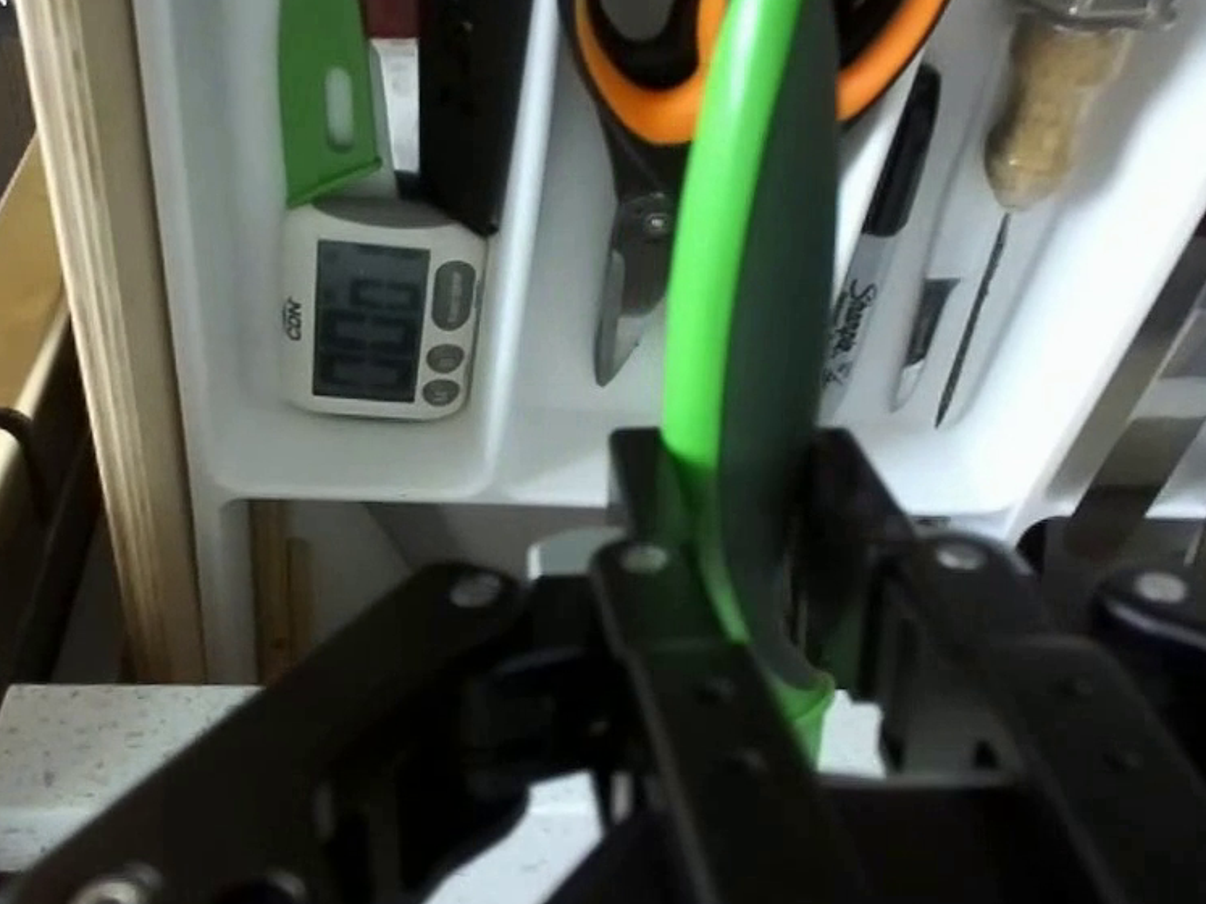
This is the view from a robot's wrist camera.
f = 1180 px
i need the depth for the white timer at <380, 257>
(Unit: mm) 353
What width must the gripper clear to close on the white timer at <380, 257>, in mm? 60
